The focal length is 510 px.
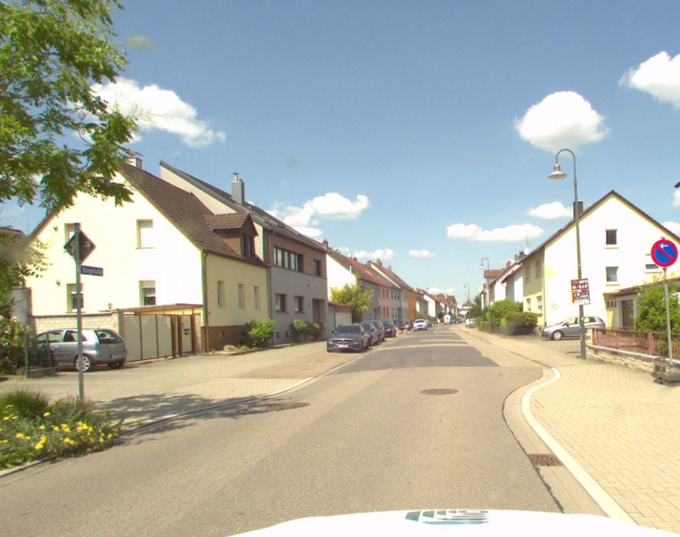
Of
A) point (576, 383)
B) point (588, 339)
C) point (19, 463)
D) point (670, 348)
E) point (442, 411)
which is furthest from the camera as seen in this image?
point (588, 339)

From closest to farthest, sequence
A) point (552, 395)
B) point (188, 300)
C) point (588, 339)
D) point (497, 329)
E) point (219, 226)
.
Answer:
1. point (552, 395)
2. point (588, 339)
3. point (188, 300)
4. point (219, 226)
5. point (497, 329)

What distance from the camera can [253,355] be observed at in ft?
85.6

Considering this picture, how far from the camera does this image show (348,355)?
25.9 metres

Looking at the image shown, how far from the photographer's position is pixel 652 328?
1290 cm

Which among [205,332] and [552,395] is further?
[205,332]

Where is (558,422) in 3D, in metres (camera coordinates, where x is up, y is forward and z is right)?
(-2.17, 6.71, 3.12)

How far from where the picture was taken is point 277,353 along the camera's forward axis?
27410 millimetres

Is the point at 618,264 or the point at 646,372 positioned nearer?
the point at 646,372

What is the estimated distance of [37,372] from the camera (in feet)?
55.5

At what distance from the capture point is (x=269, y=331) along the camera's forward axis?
98.2ft

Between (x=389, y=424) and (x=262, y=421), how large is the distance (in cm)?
224

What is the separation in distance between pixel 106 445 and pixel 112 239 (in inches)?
878

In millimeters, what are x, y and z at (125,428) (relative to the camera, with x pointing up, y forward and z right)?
(-2613, 8941, -3380)

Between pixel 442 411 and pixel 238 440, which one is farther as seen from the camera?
pixel 442 411

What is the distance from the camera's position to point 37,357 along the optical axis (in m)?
18.6

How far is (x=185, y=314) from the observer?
26.8 metres

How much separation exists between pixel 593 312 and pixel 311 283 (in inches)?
897

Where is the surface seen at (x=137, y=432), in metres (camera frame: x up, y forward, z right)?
(-2.64, 8.84, -3.16)

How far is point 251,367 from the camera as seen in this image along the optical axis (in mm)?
19497

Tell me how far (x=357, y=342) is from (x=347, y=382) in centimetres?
1263

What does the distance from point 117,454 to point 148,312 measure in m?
20.8

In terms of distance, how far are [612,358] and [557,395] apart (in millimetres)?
5785
